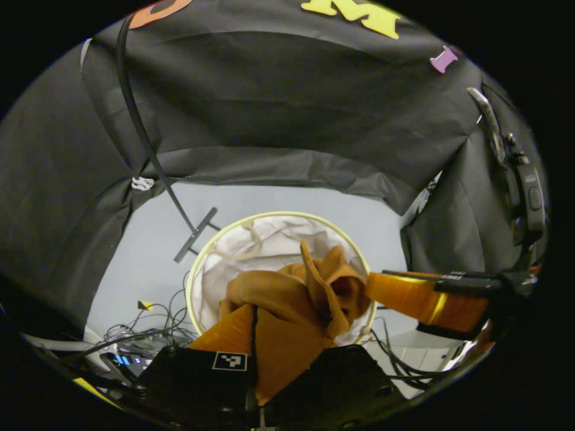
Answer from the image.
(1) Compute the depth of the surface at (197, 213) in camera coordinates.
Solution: 81.7cm.
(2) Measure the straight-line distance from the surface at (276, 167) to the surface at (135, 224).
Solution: 74.5cm.
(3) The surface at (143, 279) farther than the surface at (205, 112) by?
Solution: 11.4cm.
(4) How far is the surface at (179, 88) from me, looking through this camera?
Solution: 39.6cm.
